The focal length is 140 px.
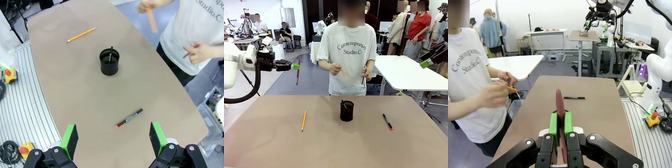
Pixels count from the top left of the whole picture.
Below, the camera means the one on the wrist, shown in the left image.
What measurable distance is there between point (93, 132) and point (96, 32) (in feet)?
1.720

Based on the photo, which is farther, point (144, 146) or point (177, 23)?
point (177, 23)

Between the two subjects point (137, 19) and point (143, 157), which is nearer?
point (143, 157)

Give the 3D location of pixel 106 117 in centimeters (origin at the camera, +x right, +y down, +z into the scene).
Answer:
(-2.3, 13.8, 55.3)

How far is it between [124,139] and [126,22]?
0.648 metres

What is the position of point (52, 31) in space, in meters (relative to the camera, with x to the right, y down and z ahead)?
(-0.366, -0.323, 0.743)

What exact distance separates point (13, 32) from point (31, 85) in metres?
0.815

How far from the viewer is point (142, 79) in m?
0.620

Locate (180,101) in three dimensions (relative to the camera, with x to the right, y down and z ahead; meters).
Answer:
(0.320, 0.081, 0.578)

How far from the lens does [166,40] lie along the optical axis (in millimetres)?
761

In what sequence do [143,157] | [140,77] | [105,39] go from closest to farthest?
[143,157]
[140,77]
[105,39]

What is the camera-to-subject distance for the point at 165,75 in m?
0.629

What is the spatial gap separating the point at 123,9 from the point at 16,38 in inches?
72.73

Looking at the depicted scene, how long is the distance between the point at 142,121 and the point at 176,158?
0.481m

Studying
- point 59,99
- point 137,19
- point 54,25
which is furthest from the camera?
point 137,19

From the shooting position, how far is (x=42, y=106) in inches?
27.70

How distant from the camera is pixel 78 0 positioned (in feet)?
2.849

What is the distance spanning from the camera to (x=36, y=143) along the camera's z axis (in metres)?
0.623

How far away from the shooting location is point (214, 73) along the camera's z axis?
1.709m

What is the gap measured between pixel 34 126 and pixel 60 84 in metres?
0.314

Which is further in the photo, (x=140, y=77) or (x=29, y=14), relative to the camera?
(x=29, y=14)

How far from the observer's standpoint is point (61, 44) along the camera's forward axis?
0.701 m

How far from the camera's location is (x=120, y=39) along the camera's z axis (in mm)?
713
